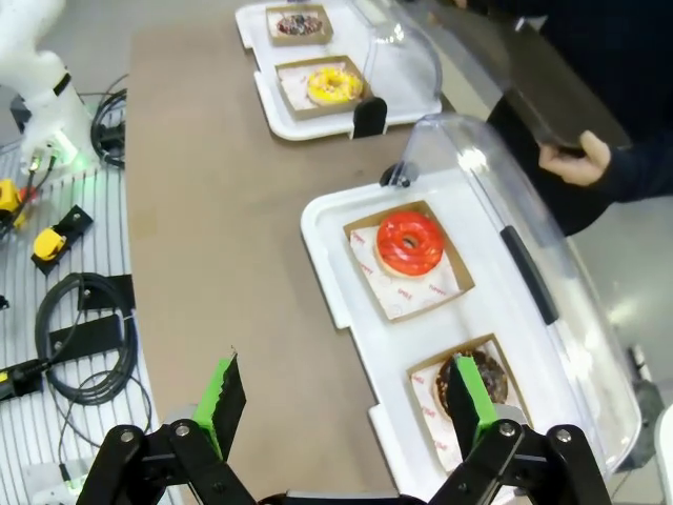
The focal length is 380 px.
> Suppose a lens blur is added that grows stronger with distance from the camera. Which of the yellow donut near 332,86 or the lid near 447,141 would be more blurred?
The yellow donut
> With view-space z negative in front of the camera, would the lid near 447,141 or the yellow donut near 332,86 have a z of greater magnitude? Answer the lid near 447,141 or the yellow donut near 332,86.
The yellow donut
> Is the strip of image to the left of the dark chocolate donut near 494,378 narrower than the strip to its right?
No
> If the robot turned its wrist camera as little as possible so that the lid near 447,141 just slipped out of view, would it turn left or right?
Left
> The gripper is over the yellow donut near 332,86 and must go to the dark chocolate donut near 494,378. Which way across the image should it move, left or right?
Right
> If someone at the camera is told to take the rightmost of the two, which do they pick, the yellow donut near 332,86 or the lid near 447,141?
The lid
